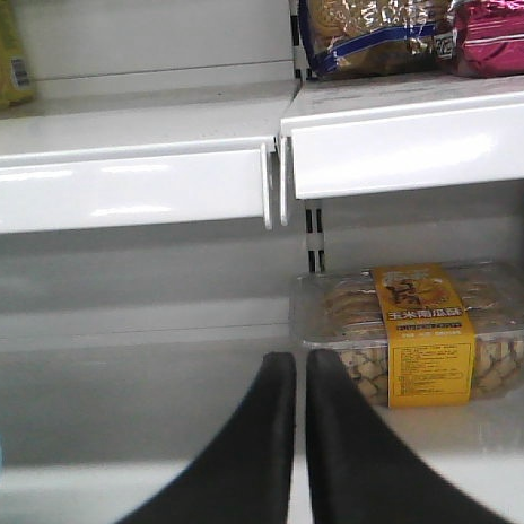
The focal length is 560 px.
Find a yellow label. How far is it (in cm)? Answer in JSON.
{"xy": [430, 335], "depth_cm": 47.3}
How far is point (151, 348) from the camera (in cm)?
66.9
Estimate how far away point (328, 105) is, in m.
0.262
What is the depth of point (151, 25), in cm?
54.6
